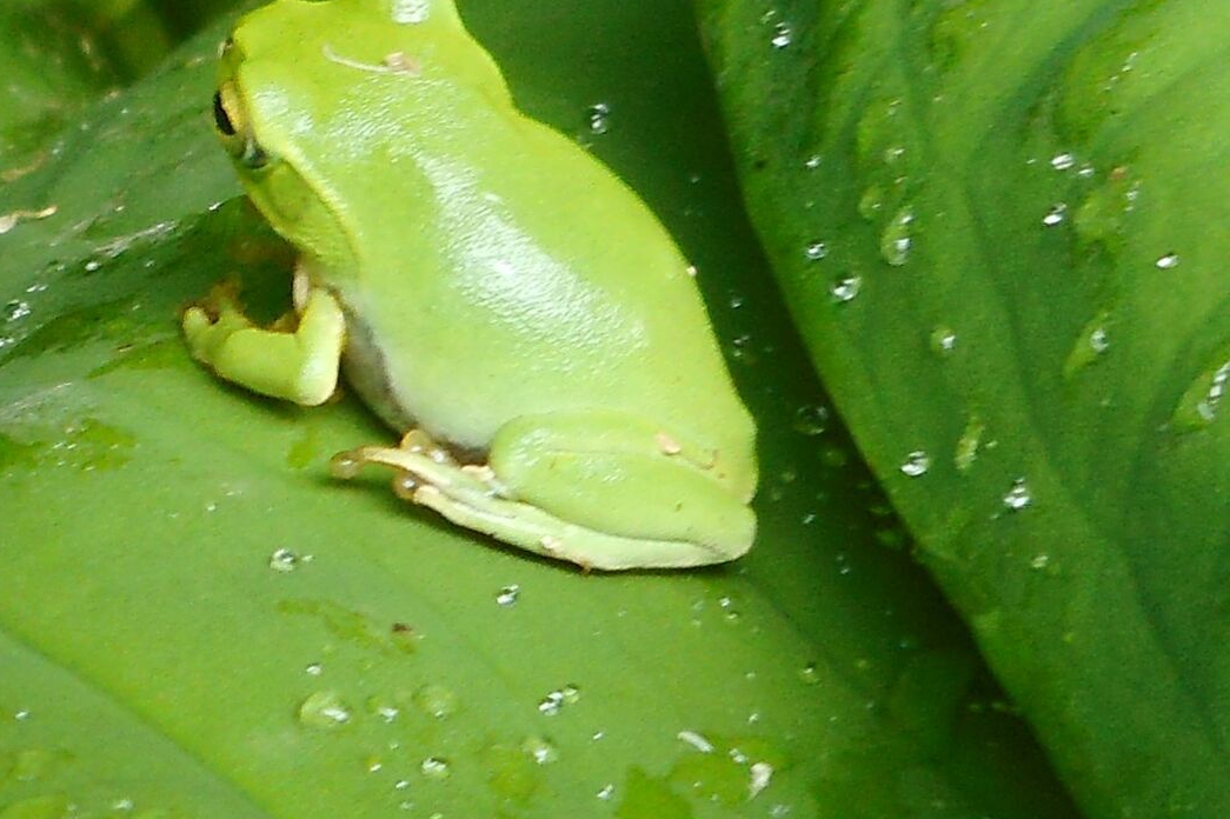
From where this photo was taken, how far away is the green tree frog (inches)? Round it. Reply in plain English.
Looking through the camera, the green tree frog is about 4 inches away.

Camera-to-spot at pixel [220, 268] range (inches)? Round it. Reply in plain English.
The distance between the lens and the spot at pixel [220, 268] is 5 inches.

Depth to the spot at pixel [770, 128], please. Give it in inches. Round it. Reply in plain English.
The camera sees the spot at pixel [770, 128] at a depth of 4 inches.

please estimate depth for the spot at pixel [407, 626]
Give it in inches. Round it. Reply in plain English.
Seen from the camera, the spot at pixel [407, 626] lies at a depth of 4 inches.

Estimate depth: the spot at pixel [788, 82]. Give it in inches. Round it. Reply in plain English.
Relative to the camera, the spot at pixel [788, 82] sits at a depth of 4 inches.

Estimate the real-world distance between the spot at pixel [220, 268] and the spot at pixel [407, 626]. Give it in inches. Round it. Reply in plain English.
The actual distance between the spot at pixel [220, 268] and the spot at pixel [407, 626] is close to 1 inch.

